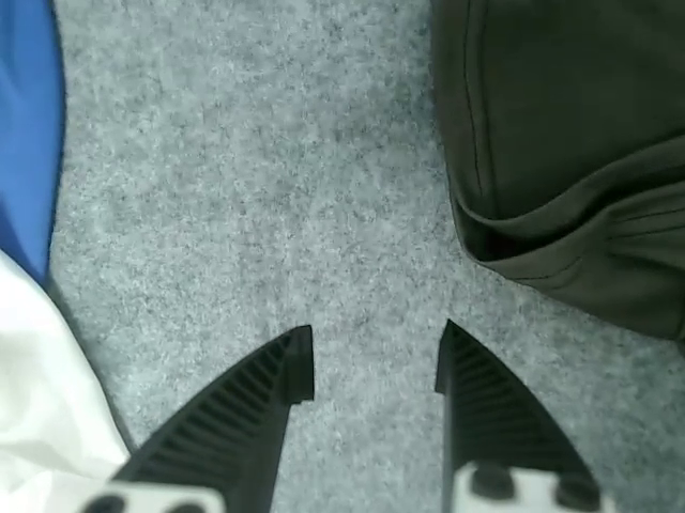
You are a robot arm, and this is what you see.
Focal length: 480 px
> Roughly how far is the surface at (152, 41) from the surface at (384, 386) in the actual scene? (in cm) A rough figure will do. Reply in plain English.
distance from the surface at (152, 41) to the surface at (384, 386) is roughly 17 cm
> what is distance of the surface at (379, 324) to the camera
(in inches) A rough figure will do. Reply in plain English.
The surface at (379, 324) is at a depth of 8 in.
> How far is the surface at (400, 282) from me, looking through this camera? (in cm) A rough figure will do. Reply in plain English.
In camera coordinates, the surface at (400, 282) has a depth of 21 cm.
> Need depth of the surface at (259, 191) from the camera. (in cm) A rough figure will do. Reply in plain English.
The surface at (259, 191) lies at roughly 20 cm from the camera.
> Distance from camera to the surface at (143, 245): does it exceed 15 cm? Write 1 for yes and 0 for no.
1
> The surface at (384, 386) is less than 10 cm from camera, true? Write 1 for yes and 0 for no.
0
